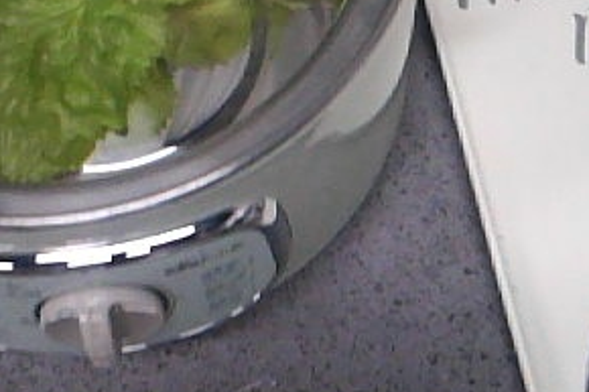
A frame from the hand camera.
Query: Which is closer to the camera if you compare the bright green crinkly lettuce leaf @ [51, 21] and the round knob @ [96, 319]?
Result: the round knob
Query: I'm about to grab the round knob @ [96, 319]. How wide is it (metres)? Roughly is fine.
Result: 0.04 metres
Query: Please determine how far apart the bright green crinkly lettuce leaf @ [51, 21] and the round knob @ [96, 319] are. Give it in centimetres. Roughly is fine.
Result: 13 centimetres
